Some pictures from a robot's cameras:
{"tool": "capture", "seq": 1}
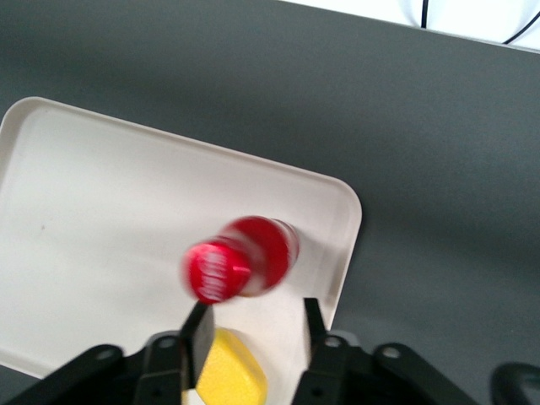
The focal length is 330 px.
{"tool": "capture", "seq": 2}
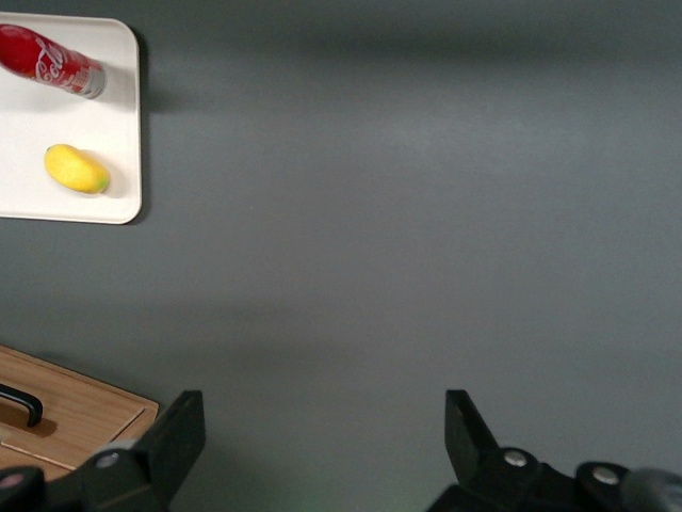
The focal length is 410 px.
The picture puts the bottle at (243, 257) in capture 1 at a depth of 6 inches.
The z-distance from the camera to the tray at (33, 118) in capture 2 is 22 inches.
